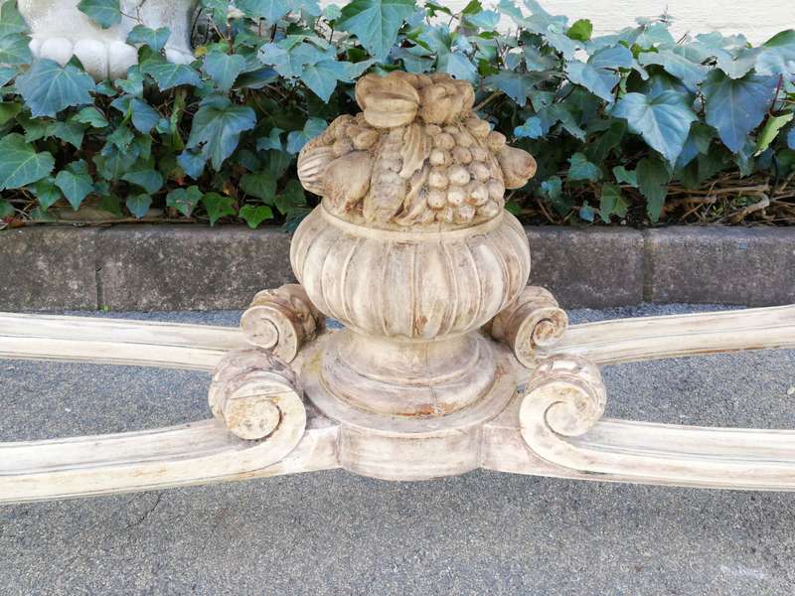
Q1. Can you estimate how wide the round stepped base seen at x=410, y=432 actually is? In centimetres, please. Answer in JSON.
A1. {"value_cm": 15.0}

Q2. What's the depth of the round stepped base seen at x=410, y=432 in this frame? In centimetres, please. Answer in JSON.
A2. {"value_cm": 87.9}

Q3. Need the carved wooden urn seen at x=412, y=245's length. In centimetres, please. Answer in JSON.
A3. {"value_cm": 25.1}

